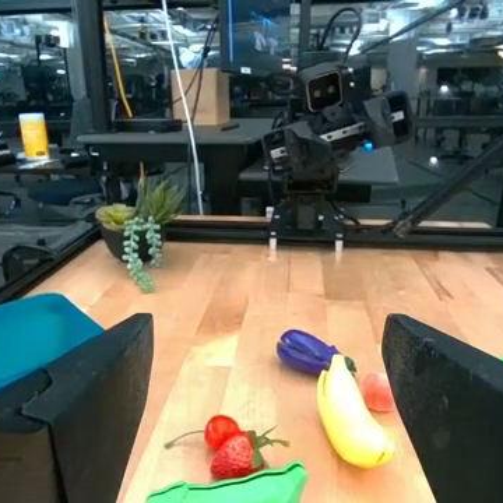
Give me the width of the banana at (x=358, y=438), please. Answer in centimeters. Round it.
3 centimeters
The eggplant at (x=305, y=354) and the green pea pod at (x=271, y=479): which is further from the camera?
The eggplant
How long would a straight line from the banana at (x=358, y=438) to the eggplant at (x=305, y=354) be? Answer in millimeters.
117 millimeters
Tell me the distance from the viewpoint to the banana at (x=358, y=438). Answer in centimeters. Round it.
29 centimeters
